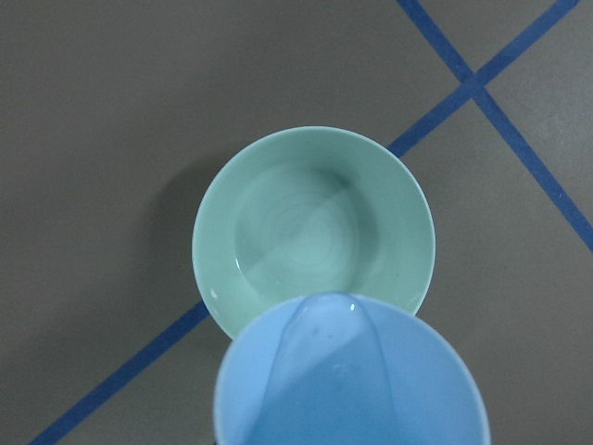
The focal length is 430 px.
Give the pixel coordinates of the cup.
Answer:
[351,380]

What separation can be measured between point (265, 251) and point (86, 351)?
0.390 ft

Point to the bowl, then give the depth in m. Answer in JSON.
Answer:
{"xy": [306, 223], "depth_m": 0.249}

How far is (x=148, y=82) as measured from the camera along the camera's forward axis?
0.245m

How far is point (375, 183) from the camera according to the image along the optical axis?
0.235 metres

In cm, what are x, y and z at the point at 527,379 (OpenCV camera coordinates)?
(14.4, 9.9, 26.5)

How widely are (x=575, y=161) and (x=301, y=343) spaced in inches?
8.23

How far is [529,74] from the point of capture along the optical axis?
0.260m

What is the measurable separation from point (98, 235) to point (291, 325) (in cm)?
13.6

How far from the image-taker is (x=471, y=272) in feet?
0.856

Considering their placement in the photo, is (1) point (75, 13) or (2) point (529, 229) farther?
(2) point (529, 229)

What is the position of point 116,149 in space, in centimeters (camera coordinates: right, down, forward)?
(-10.3, -4.1, 24.5)

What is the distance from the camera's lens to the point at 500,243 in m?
0.262

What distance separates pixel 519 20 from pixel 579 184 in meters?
0.107

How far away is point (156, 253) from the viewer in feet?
0.814

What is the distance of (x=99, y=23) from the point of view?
243mm

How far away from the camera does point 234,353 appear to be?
152mm
